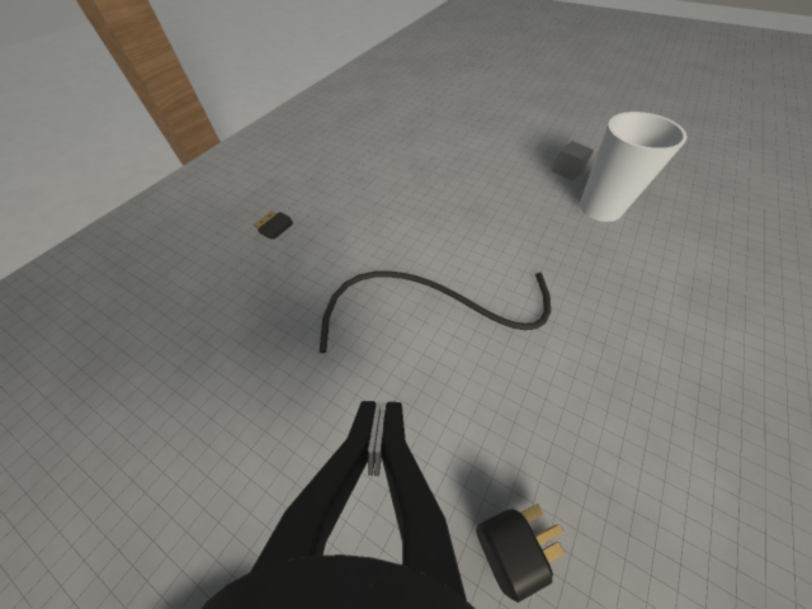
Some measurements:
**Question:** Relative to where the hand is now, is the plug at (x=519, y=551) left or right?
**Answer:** Right for the plug at (x=519, y=551).

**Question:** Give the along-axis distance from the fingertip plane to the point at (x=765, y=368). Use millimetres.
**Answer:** Something like 104 mm.

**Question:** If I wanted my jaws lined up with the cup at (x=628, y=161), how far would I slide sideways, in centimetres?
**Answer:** Close to 22.6 cm right.

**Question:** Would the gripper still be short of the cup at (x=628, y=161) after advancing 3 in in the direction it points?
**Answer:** yes

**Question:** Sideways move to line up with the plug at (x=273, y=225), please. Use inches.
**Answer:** 5.6 in left.

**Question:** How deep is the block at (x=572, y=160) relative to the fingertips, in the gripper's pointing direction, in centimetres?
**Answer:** 28.4 cm forward.

